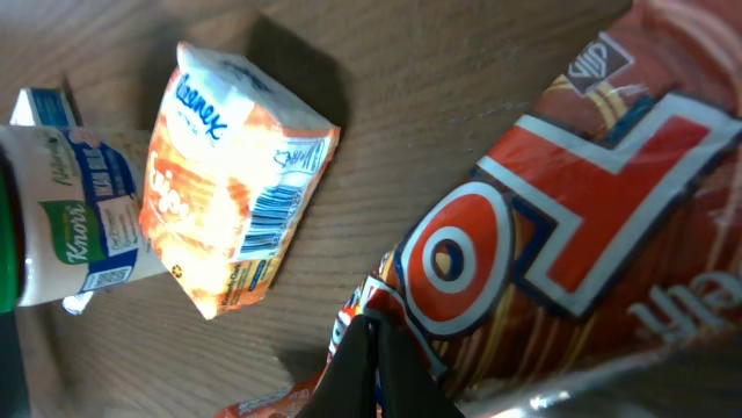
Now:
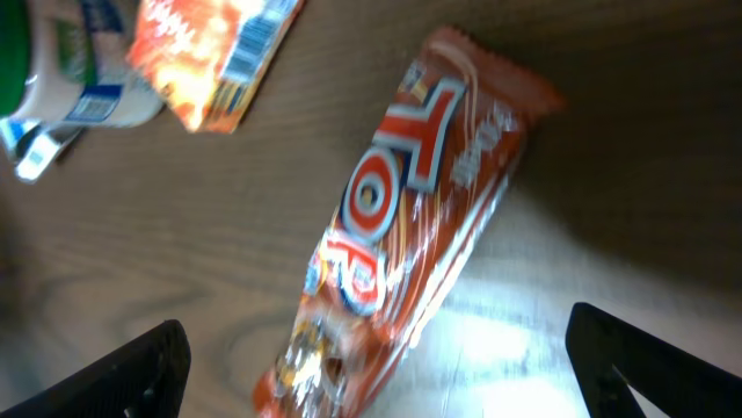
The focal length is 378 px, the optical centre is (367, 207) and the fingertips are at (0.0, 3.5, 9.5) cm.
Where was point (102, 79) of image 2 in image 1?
[111, 250]
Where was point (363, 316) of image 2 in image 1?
out of view
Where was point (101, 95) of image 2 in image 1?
[114, 266]
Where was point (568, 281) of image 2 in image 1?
out of view
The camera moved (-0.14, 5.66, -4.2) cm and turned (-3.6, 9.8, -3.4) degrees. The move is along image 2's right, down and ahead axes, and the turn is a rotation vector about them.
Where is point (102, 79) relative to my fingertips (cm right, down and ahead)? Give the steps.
Match in image 1: (111, 250)
Lens distortion: small
With the camera's turn undone = (111, 250) rotated by (3.6, -9.8, 3.4) degrees = (3, 211)
Shift in y = 211 - 79 = 132 px
Pixels from centre = 211 - 207 = 4 px
Depth = (focal length · move down - pixels from centre · move ahead) / shift = (378 · 5.66 - 4 · (-4.2)) / 132 = (2139.48 - (-16.8)) / 132 = 2156.28 / 132 = 16.3 cm
Right of the camera ≈ -11.6 cm
Down from the camera ≈ -5.6 cm
Offset = (right, down, depth) - fingertips = (-11.6, -5.6, 16.3) - (0.0, 3.5, 9.5) = (-11.6, -9.1, 6.8) cm
Would the fingertips close on that exact spot? no
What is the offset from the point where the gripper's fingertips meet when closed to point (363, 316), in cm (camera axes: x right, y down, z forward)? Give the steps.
Match in image 1: out of view, so can't triangulate
Depth by eye ≈ 12.8 cm
Right of the camera = (x - centre x) · depth / focal length = (363 - 367) · 12.8 / 378 = -0.1 cm
Down from the camera = (y - centre y) · depth / focal length = (316 - 207) · 12.8 / 378 = 3.7 cm
Offset = (right, down, depth) - fingertips = (-0.1, 3.7, 12.8) - (0.0, 3.5, 9.5) = (-0.1, 0.2, 3.3) cm
Would the fingertips close on that exact spot? no
